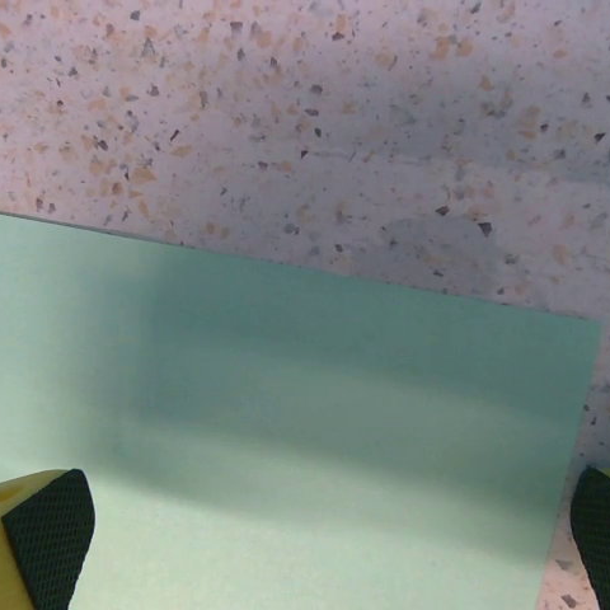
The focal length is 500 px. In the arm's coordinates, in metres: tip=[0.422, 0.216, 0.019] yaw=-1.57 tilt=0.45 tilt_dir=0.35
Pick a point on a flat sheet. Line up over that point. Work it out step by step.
Flat sheet: at (272, 421)
Spot straight below the gripper: (337, 477)
Gap right in the image ≈ -0.013 m
Gap up in the image ≈ 0.011 m
Image right, in the arm's axes = (cos(yaw), sin(yaw)) = (cos(-1.57), sin(-1.57)) = (0.001, -1.000)
Image up, in the arm's axes = (-sin(yaw), cos(yaw)) = (1.000, 0.001)
Move = gap right * image right + gap up * image up = -0.013 * (0.001, -1.000) + 0.011 * (1.000, 0.001) = (0.011, 0.013) m
Goal = tip + move = (0.422, 0.216) + (0.011, 0.013) = (0.433, 0.229) m
Distance to move = sqrt(0.011^2 + 0.013^2) = 0.017 m
Already lined up (within 0.02 m)? 0.017 < 0.02, so yes
